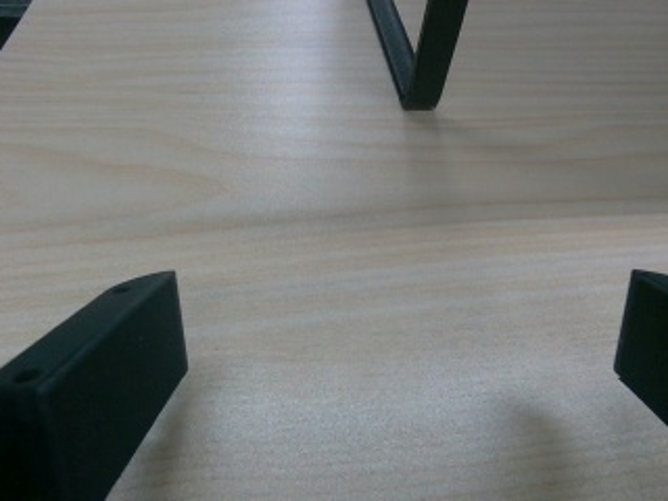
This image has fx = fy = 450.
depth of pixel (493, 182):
13.4cm
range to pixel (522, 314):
10.8cm
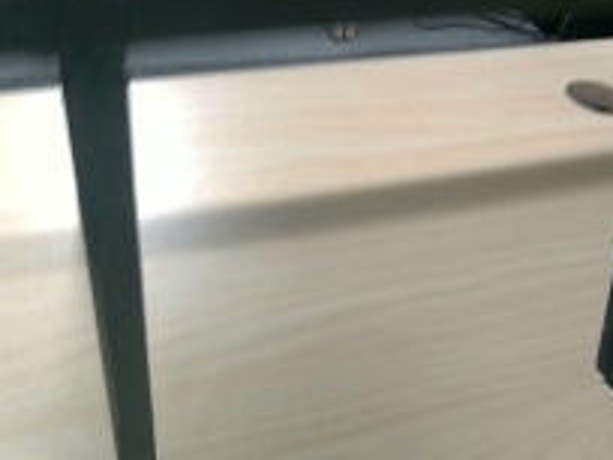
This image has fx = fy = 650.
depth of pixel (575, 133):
55.0cm
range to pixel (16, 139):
44.4cm
